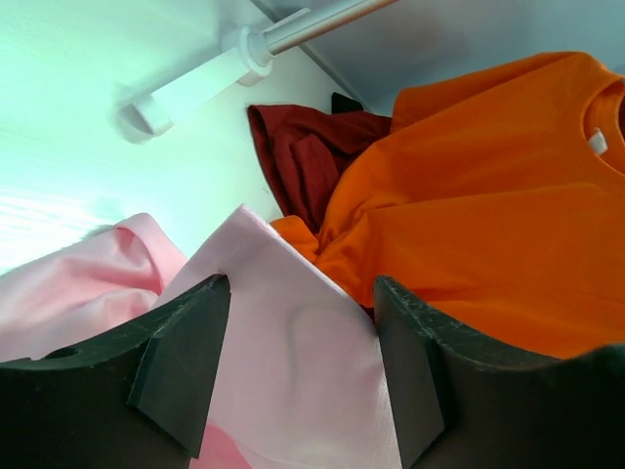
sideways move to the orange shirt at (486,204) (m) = right by 0.20
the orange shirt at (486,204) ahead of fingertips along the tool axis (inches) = 8
